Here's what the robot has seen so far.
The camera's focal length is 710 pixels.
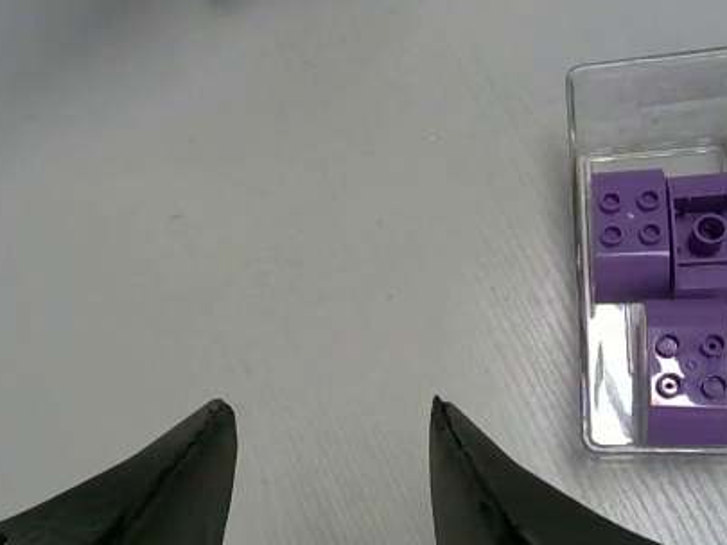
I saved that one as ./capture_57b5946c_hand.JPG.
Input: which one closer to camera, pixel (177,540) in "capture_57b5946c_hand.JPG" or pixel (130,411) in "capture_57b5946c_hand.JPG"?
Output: pixel (177,540) in "capture_57b5946c_hand.JPG"
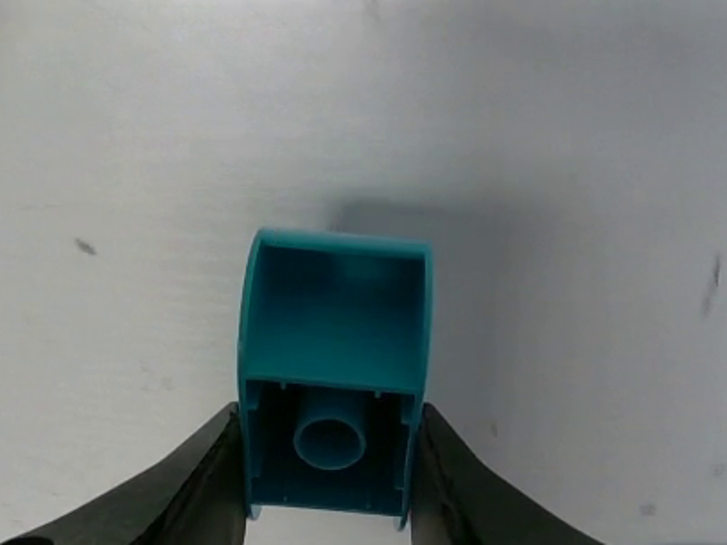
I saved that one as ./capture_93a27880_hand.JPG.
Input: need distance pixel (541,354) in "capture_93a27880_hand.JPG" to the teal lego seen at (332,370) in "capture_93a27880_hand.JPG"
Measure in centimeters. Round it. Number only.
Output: 8
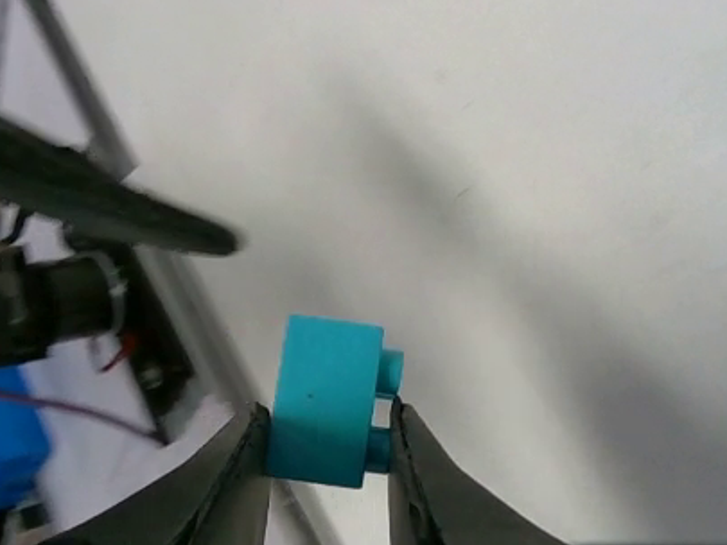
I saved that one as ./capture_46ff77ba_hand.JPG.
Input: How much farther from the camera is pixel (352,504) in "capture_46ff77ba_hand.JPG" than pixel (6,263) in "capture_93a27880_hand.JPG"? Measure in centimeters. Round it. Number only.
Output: 18
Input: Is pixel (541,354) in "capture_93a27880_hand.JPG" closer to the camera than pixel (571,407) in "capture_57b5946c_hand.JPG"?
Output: Yes
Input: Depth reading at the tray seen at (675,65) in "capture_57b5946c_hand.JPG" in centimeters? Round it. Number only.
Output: 29
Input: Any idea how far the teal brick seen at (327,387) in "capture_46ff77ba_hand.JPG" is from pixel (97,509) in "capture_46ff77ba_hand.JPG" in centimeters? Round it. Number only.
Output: 66
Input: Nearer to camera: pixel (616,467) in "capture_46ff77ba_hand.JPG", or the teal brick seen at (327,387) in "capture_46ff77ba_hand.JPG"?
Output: teal brick seen at (327,387) in "capture_46ff77ba_hand.JPG"
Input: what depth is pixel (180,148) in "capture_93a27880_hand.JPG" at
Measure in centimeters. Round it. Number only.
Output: 17
